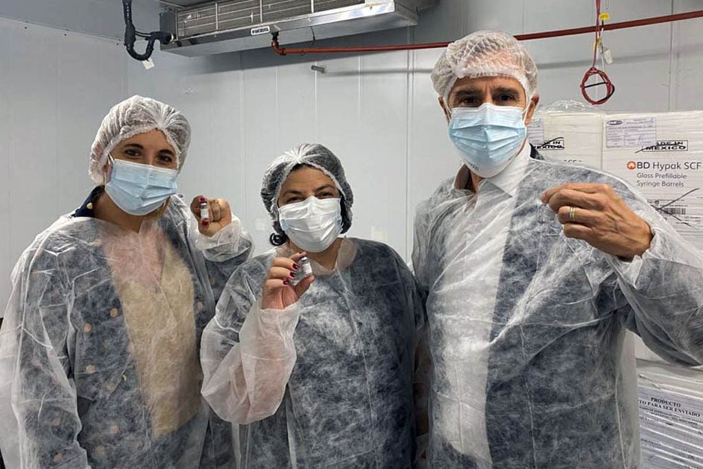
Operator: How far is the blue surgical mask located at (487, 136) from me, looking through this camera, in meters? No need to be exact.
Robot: 1.4 m
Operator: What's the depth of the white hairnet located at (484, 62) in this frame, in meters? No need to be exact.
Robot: 1.5 m
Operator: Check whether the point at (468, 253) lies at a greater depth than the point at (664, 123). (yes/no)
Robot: no
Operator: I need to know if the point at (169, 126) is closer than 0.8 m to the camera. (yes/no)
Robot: no
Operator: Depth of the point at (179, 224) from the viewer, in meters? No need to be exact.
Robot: 1.9 m
